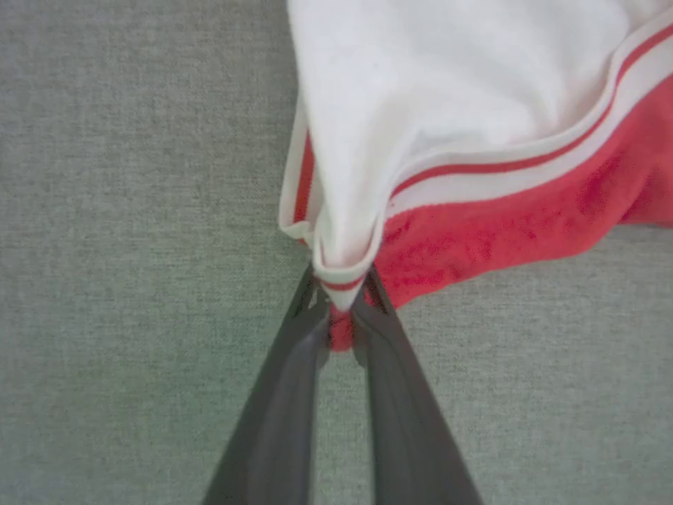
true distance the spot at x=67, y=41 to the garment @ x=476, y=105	126 millimetres
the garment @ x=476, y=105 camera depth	100 millimetres
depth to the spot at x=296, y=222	104 millimetres
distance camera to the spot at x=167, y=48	99 millimetres
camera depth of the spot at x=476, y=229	107 millimetres
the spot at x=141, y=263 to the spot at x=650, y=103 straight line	169 millimetres
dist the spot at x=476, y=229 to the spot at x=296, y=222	56 millimetres
